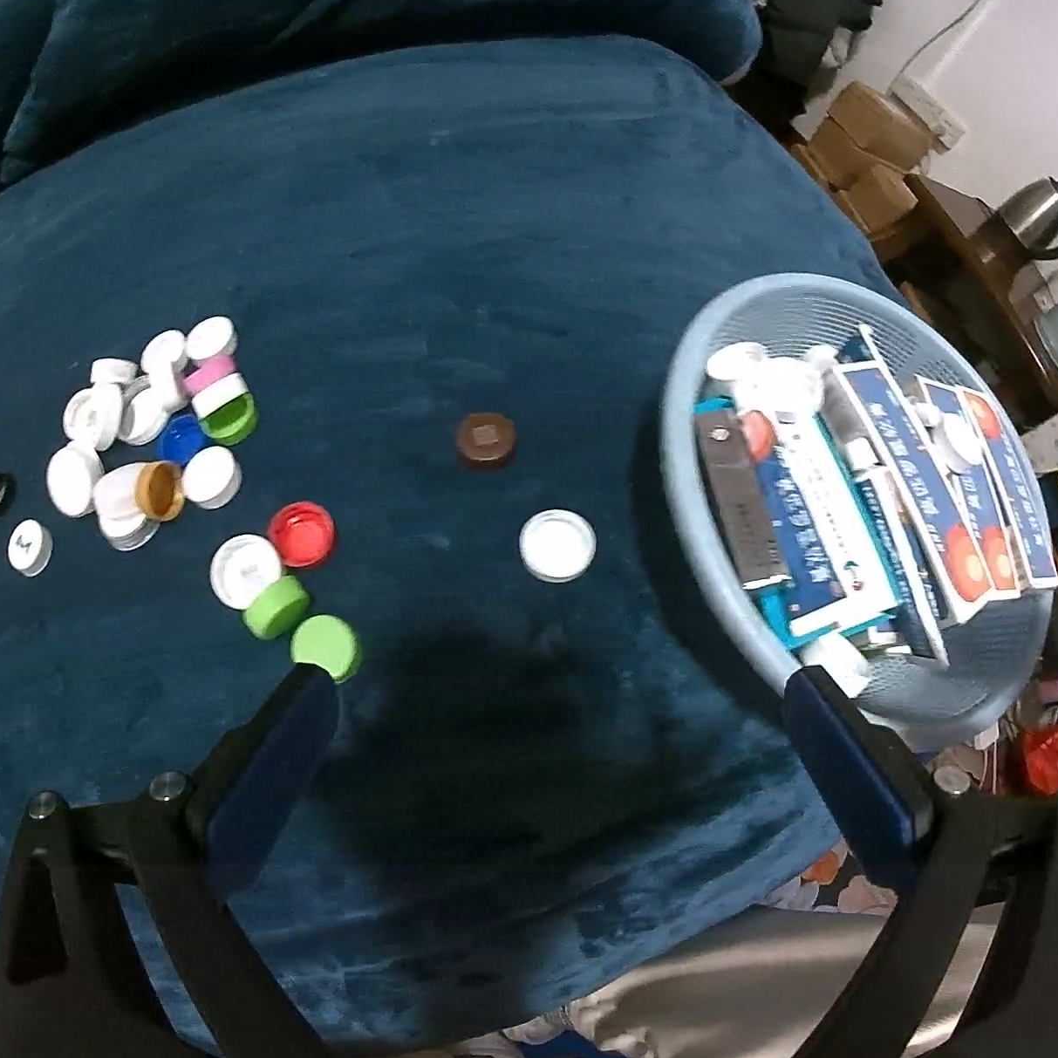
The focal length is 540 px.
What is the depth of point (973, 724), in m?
0.176
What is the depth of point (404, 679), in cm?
21.4
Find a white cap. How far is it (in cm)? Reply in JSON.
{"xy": [557, 545], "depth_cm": 23.9}
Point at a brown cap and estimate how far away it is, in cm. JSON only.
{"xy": [486, 440], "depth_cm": 25.1}
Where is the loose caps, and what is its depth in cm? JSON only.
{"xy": [183, 440], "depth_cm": 21.9}
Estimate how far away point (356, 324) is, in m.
0.269
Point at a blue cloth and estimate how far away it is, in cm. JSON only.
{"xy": [438, 199], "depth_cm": 31.4}
